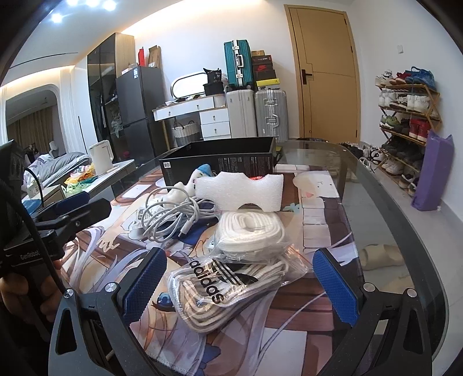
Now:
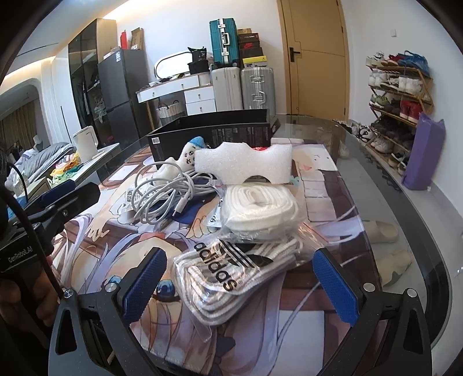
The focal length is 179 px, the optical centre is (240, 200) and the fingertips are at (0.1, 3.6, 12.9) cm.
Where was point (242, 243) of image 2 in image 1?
[231, 263]
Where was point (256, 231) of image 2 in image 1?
[243, 253]
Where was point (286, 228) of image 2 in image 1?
[272, 251]
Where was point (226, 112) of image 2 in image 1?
[233, 140]
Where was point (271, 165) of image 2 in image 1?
[263, 194]
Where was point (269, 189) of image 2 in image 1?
[260, 215]
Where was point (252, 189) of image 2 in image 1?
[245, 216]
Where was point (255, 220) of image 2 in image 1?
[243, 243]
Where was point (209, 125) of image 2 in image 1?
[216, 153]
